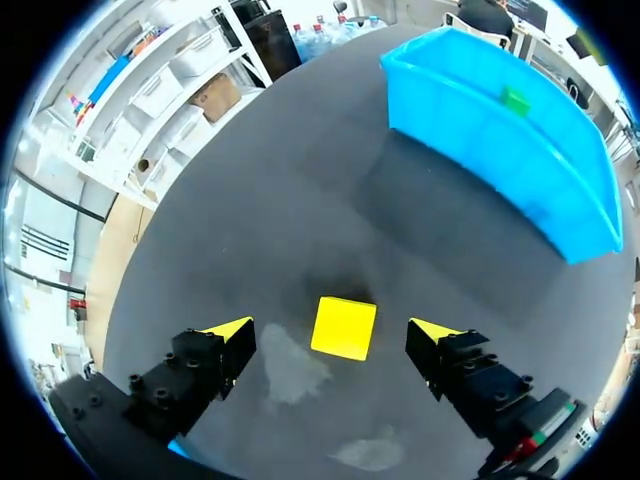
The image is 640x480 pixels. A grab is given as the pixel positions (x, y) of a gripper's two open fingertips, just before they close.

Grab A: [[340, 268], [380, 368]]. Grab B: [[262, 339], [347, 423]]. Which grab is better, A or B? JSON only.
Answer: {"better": "A", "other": "misses"}

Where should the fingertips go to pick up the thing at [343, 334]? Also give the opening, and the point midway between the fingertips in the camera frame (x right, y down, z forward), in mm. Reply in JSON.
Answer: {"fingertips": [[308, 315], [389, 331]], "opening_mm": 53, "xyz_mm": [11, 50, 125]}

